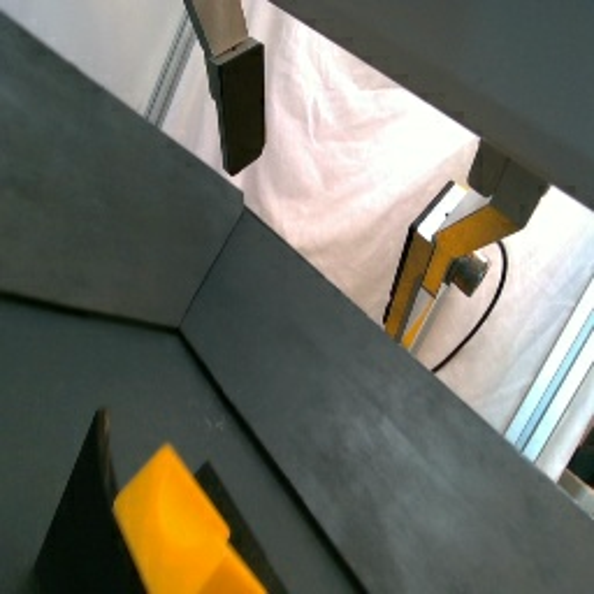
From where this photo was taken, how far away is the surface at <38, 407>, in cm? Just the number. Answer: 26
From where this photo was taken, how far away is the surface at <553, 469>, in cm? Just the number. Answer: 43
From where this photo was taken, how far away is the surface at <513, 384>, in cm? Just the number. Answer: 48
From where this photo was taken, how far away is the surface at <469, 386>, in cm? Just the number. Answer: 50
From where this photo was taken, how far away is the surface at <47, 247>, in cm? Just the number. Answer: 35
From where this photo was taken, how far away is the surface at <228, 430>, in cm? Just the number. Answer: 39
